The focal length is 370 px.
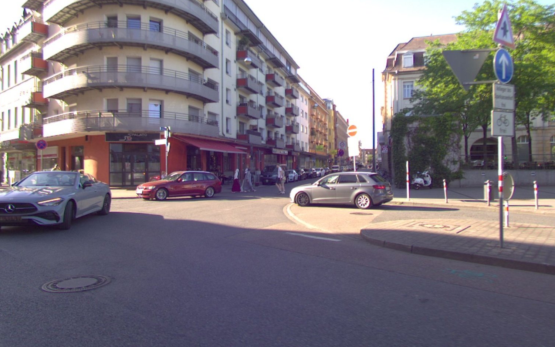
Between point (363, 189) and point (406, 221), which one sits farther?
point (363, 189)

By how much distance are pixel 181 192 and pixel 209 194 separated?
177 centimetres

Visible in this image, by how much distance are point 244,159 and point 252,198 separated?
22142 millimetres

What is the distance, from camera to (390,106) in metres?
65.2

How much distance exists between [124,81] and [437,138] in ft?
70.1

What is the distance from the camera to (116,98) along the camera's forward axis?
25060 millimetres

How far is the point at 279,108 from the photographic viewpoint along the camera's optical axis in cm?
5378

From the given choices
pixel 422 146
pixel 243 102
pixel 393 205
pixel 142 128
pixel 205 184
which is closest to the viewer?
pixel 393 205

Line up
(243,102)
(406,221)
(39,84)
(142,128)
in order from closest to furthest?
(406,221) < (142,128) < (39,84) < (243,102)

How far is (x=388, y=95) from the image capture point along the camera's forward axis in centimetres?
6913

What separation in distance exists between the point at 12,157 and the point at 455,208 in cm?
4117

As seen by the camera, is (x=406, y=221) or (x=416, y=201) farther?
(x=416, y=201)

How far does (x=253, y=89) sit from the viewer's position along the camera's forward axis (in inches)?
1536

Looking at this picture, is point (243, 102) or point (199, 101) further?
point (243, 102)

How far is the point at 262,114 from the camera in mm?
47062

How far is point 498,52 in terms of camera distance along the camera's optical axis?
248 inches

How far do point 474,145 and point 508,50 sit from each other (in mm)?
62249

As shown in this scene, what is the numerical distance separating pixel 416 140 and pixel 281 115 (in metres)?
30.8

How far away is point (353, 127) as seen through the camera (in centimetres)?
1811

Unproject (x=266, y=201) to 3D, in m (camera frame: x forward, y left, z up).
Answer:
(17.40, 0.54, -1.25)

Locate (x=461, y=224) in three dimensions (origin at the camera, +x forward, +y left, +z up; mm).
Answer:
(8746, -4301, -1148)

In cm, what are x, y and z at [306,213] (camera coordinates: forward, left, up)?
(1256, -97, -131)

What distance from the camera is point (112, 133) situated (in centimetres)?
2387
